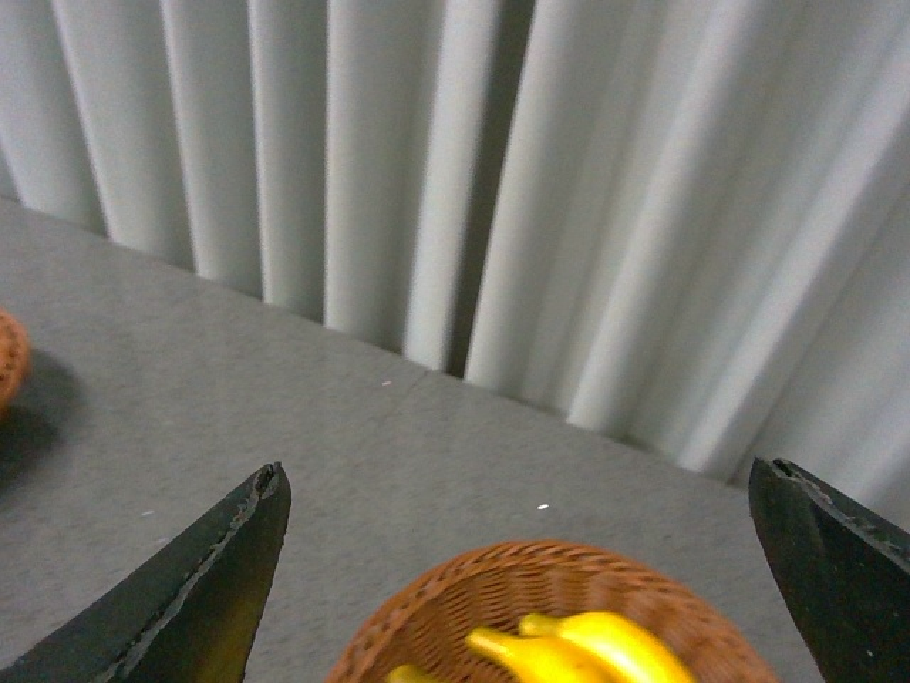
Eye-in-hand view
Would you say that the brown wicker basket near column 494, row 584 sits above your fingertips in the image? No.
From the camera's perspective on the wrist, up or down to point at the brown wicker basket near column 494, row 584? Move the hand down.
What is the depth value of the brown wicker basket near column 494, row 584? The camera is 0.351 m from the brown wicker basket near column 494, row 584.
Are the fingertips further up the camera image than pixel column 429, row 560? Yes.
